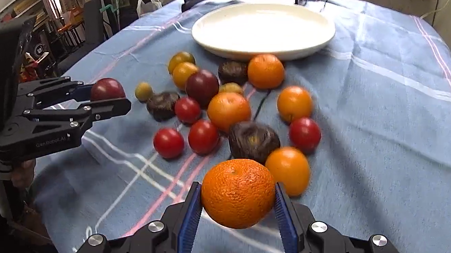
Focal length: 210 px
1. Relative to the orange located at [238, 189], does the red tomato located at [168, 140] belong to the background or the foreground of the shot?
the background
2. If a flashlight at the red tomato located at [168, 140] were aimed straight at the orange located at [238, 189], which way across the photo would its beam point, right or left?
right
3. If the robot collected items in top-down order as shown in the photo, which of the orange located at [238, 189] or the red tomato located at [168, 140] would be collected later?
the orange
4. If the image is read out row by row starting from the top, is the orange located at [238, 189] reached before the red tomato located at [168, 140]?
no
5. Trimming the picture from its right side, which would disappear sooner: the orange located at [238, 189] or the red tomato located at [168, 140]?
the orange
